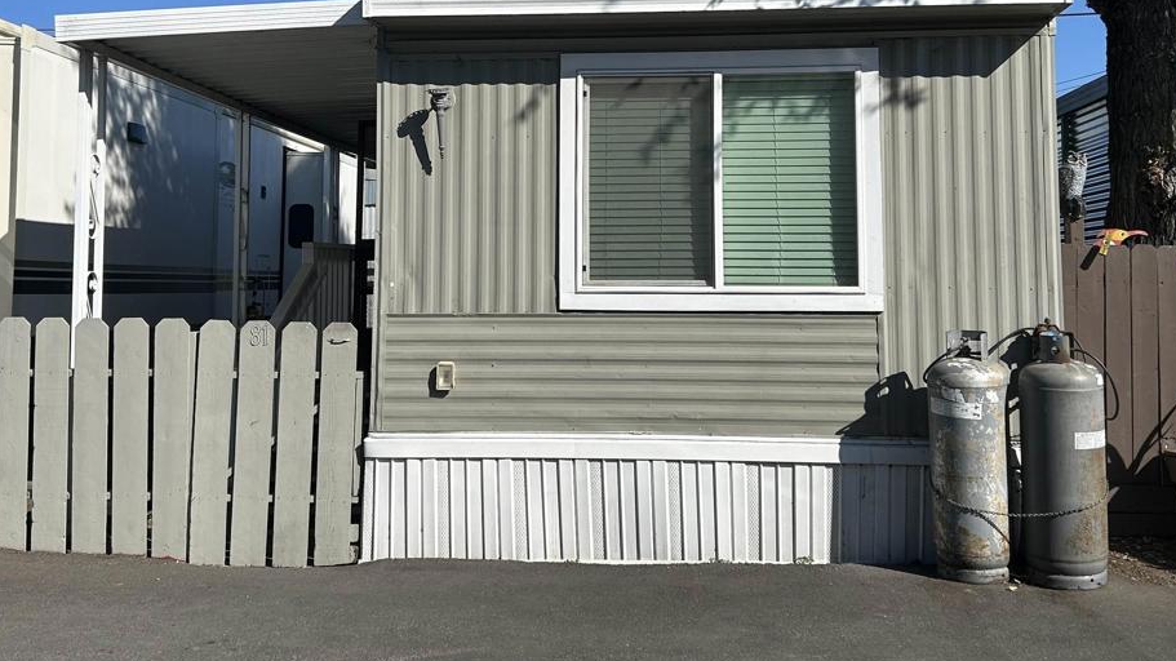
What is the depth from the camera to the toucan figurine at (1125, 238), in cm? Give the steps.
Edge pixels: (1097, 251), (1146, 232)
Physical span parallel to the image plane ≈ 26.8 cm
Span in the image = √((1146 − 1097)² + (251 − 232)²) = 53 px
Focal length ≈ 1170 px
Depth = focal length × physical span / span in the image = 1170 × 26.8 / 53 = 591.6 cm
